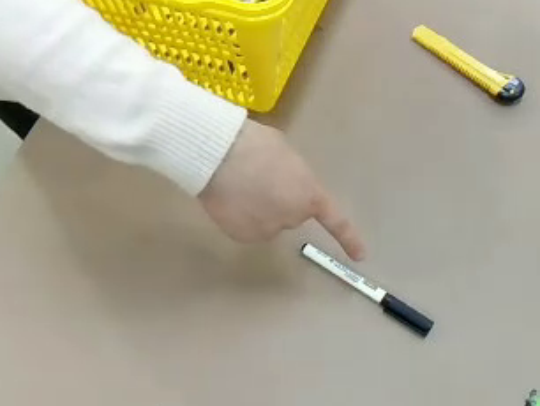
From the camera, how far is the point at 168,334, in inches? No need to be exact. 22 in
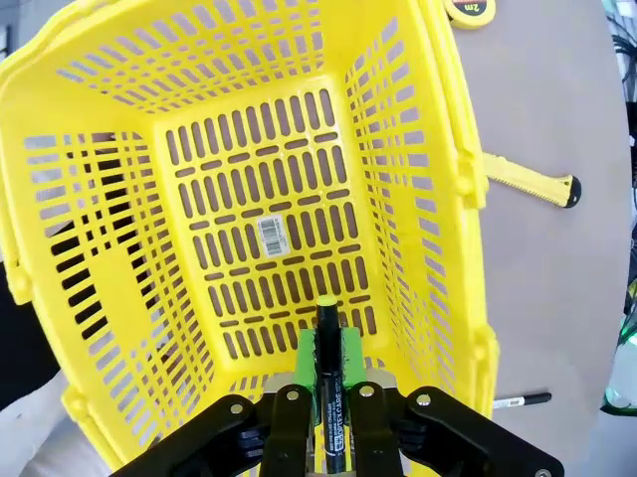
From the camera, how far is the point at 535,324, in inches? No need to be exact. 15 in
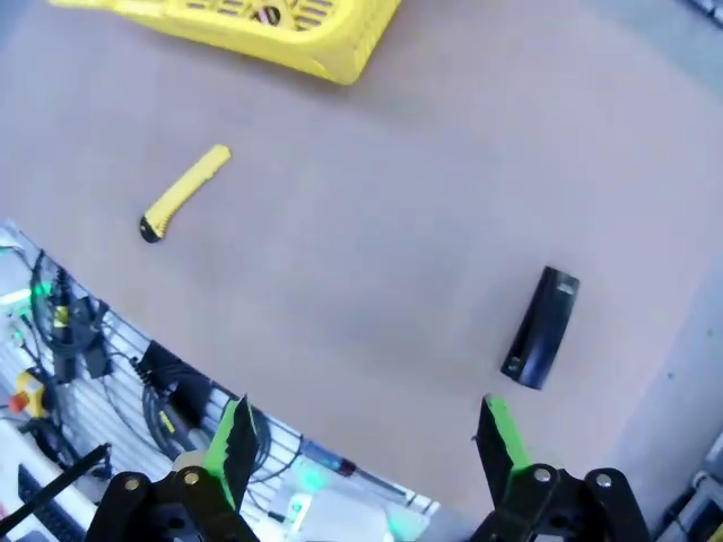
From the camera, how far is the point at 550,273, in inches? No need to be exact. 14 in
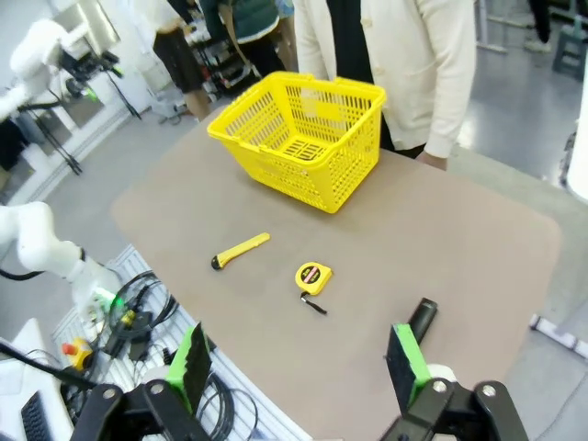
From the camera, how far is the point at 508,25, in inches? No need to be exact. 109 in
